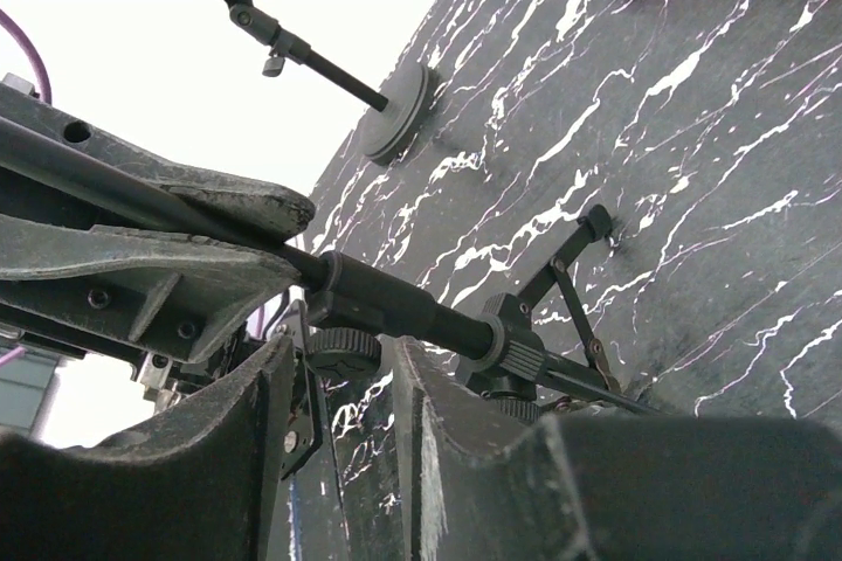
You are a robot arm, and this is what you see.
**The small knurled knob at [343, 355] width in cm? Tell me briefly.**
The physical width of the small knurled knob at [343, 355] comes out to 2.1 centimeters.

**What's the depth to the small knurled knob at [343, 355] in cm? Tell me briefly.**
From the lens, the small knurled knob at [343, 355] is about 14.0 centimeters away.

